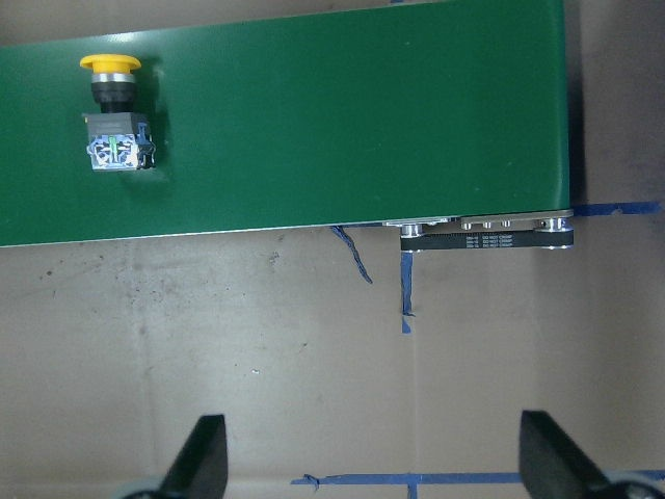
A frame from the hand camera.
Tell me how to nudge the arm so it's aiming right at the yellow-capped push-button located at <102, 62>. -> Left by 0.175 m; up by 0.168 m
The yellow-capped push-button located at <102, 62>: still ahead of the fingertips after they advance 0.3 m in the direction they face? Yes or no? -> No
